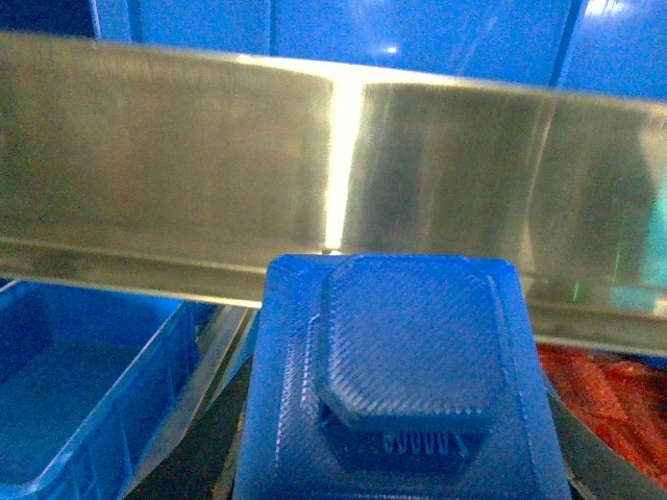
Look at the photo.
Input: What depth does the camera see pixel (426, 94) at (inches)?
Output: 6.3 in.
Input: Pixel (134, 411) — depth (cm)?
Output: 57.7 cm.
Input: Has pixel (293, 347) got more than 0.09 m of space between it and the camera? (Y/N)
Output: N.
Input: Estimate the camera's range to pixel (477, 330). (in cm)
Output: 6.6 cm.
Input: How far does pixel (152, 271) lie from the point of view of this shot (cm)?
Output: 20.4 cm.
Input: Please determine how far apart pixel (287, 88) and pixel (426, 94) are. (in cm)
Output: 5.4 cm.
